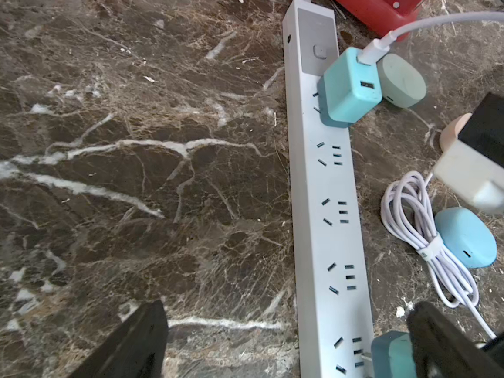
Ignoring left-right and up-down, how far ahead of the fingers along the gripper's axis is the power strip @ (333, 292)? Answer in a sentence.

The approach-axis offset between the TCP and the power strip @ (333, 292) is 72 mm.

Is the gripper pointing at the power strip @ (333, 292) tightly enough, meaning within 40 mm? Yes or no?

no

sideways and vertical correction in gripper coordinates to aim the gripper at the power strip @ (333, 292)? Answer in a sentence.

In the gripper's frame, pointing the fingers straight at the power strip @ (333, 292) calls for a shift of 32 mm right and 77 mm down.

